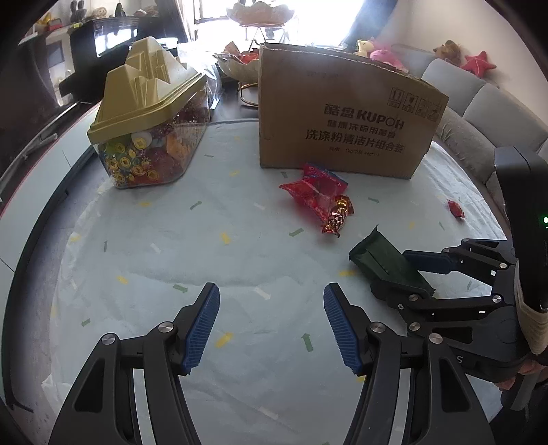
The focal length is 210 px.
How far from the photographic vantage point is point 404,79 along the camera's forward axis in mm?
144

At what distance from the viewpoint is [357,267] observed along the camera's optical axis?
179mm

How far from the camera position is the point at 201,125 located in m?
0.303

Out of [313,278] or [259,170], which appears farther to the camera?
[259,170]

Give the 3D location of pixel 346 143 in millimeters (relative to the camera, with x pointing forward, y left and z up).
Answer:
(224, -89, 106)

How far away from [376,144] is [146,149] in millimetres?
275

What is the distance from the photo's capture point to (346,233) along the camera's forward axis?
0.201 m

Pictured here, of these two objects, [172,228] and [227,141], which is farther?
[227,141]

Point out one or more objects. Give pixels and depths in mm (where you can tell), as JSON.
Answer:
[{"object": "tiered fruit stand", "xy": [257, 20]}, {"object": "gold lid", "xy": [149, 123], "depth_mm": 168}, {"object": "grey sofa", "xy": [480, 113]}, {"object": "light blue patterned cloth", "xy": [205, 259], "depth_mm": 178}]

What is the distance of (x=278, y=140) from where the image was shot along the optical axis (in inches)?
8.78

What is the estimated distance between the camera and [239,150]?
0.928 feet

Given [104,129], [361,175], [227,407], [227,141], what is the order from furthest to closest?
[227,141] → [361,175] → [104,129] → [227,407]

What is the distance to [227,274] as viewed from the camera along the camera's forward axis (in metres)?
0.171

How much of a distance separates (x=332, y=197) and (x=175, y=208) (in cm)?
16.7

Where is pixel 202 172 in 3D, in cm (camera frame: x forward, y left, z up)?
(25.1, 8.8, 7.7)

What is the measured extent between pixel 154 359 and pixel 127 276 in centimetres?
14.3

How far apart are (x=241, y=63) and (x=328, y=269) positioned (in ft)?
1.353

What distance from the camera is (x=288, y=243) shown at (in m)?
0.192
